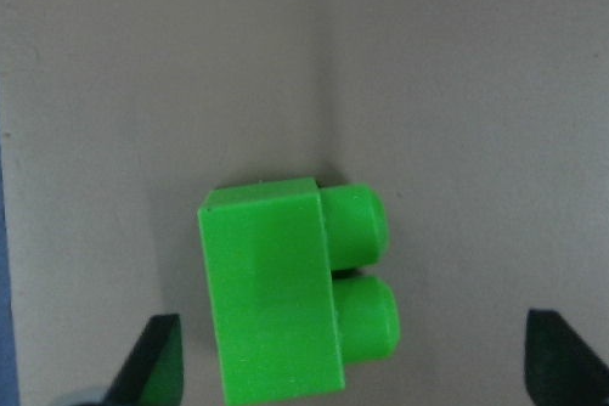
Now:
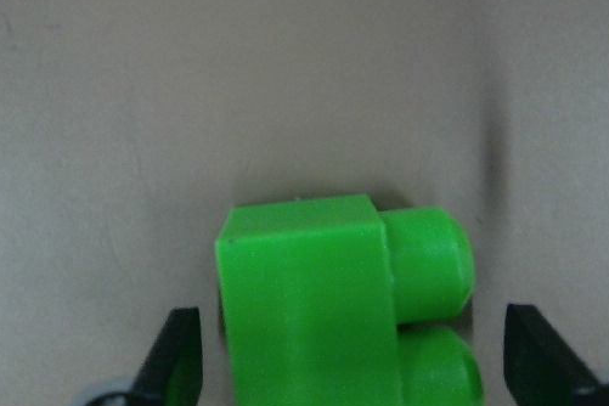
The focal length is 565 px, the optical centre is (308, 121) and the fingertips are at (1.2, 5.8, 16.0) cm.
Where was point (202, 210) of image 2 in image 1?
[188, 192]
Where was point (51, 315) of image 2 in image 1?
[73, 277]
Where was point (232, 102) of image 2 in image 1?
[209, 109]
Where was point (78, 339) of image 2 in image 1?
[94, 296]
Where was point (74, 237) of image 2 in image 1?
[90, 216]
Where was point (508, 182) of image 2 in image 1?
[419, 165]
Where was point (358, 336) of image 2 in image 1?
[302, 277]
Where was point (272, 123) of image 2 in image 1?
[241, 124]
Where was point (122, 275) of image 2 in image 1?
[127, 244]
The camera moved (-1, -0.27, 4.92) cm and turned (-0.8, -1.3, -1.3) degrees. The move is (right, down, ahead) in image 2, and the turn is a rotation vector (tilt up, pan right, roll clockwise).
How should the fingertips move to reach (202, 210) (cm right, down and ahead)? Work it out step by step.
Match in image 1: (188, 192)
Lens distortion: small
Corrected for the turn = (188, 192) rotated by (0.8, 1.3, 1.3) degrees = (200, 181)
Parallax in y = 181 − 210 = -29 px
Pixels from centre = 181 − 121 = 60 px
Depth = (focal length × move down − pixels from centre × move ahead) ÷ parallax = (565 × (-0.27) − 60 × 4.92) ÷ (-29) = (-152.55 − 295.2) ÷ (-29) = -447.75 ÷ (-29) = 15.4 cm
Right of the camera = (x − centre x) × depth ÷ focal length = (202 − 308) × 15.4 ÷ 565 = -2.9 cm
Down from the camera = (y − centre y) × depth ÷ focal length = (210 − 121) × 15.4 ÷ 565 = 2.4 cm
From the fingertips = (right, down, depth) − fingertips = (-2.9, 2.4, 15.4) − (1.2, 5.8, 16.0) = (-4.1, -3.4, -0.6) cm
Between the fingers? no
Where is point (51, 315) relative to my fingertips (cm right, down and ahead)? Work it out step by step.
Match in image 1: (73, 277)
Lens distortion: small
Corrected for the turn = (73, 277) rotated by (0.8, 1.3, 1.3) degrees = (85, 262)
Parallax in y = 262 − 315 = -53 px
Pixels from centre = 262 − 121 = 141 px
Depth = (focal length × move down − pixels from centre × move ahead) ÷ parallax = (565 × (-0.27) − 141 × 4.92) ÷ (-53) = (-152.55 − 693.72) ÷ (-53) = -846.27 ÷ (-53) = 16.0 cm
Right of the camera = (x − centre x) × depth ÷ focal length = (51 − 308) × 16.0 ÷ 565 = -7.3 cm
Down from the camera = (y − centre y) × depth ÷ focal length = (315 − 121) × 16.0 ÷ 565 = 5.5 cm
From the fingertips = (right, down, depth) − fingertips = (-7.3, 5.5, 16.0) − (1.2, 5.8, 16.0) = (-8.5, -0.3, 0.0) cm
Between the fingers? no
